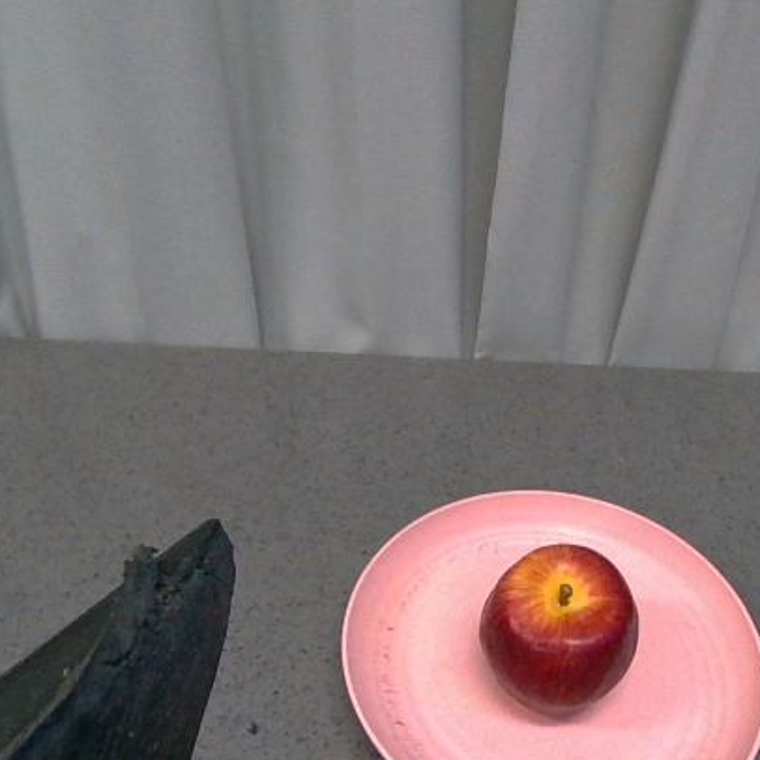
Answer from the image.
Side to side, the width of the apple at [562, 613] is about 3.0 in.
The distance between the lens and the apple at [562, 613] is 14.1 in.
